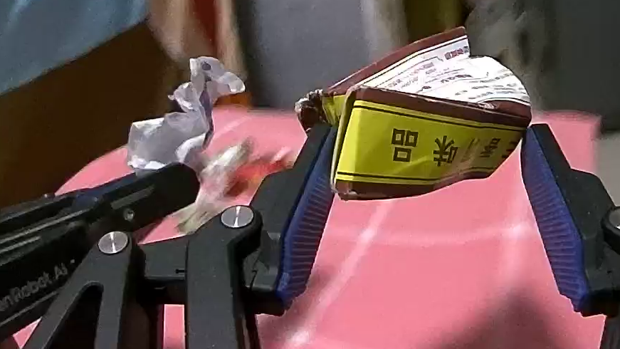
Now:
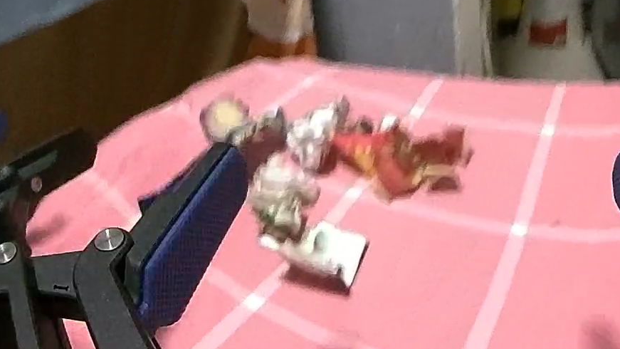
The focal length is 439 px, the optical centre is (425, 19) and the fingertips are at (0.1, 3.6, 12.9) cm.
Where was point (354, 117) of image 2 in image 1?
[260, 153]
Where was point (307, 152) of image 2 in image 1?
[217, 180]
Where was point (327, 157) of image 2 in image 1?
[235, 184]
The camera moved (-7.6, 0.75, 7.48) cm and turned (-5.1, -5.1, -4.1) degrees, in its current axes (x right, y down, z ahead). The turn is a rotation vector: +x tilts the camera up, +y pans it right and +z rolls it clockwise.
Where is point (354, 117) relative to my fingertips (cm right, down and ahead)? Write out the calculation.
Same point in image 1: (260, 153)
Lens distortion: too large to triangulate
Estimated depth ≈ 34.0 cm
Right of the camera ≈ -5.7 cm
Down from the camera ≈ 7.8 cm
From the fingertips = (right, down, depth) - fingertips = (-5.7, 7.8, 34.0) - (0.1, 3.6, 12.9) = (-5.8, 4.2, 21.1) cm
Would the fingertips close on that exact spot? no
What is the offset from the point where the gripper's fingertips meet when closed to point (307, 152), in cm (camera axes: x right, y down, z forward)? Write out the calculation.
Same point in image 1: (217, 180)
Lens distortion: too large to triangulate
Estimated depth ≈ 27.3 cm
Right of the camera ≈ -7.8 cm
Down from the camera ≈ 8.7 cm
From the fingertips = (right, down, depth) - fingertips = (-7.8, 8.7, 27.3) - (0.1, 3.6, 12.9) = (-7.9, 5.1, 14.4) cm
Would the fingertips close on that exact spot? no
